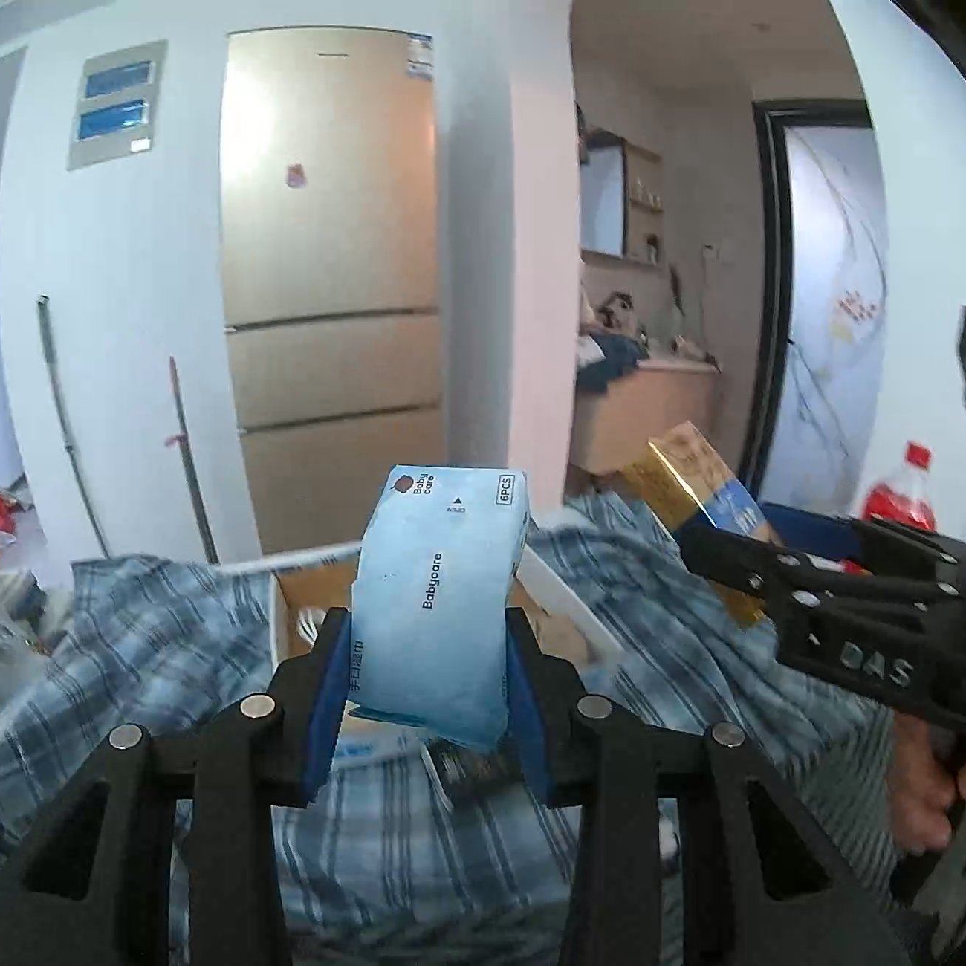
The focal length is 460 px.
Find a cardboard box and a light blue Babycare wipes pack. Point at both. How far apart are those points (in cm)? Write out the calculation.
Cardboard box: at (679, 474), depth ≈ 15.7 cm
Light blue Babycare wipes pack: at (444, 538), depth ≈ 12.2 cm
Difference across the image ≈ 9.5 cm
Depth difference = 15.7 - 12.2 = 3.5 cm
Total distance = sqrt(difference across the image^2 + depth difference^2) = sqrt(9.5^2 + 3.5^2) = 10.1 cm
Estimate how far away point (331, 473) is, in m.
1.155
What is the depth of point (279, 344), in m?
0.982
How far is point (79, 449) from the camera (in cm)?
129.9
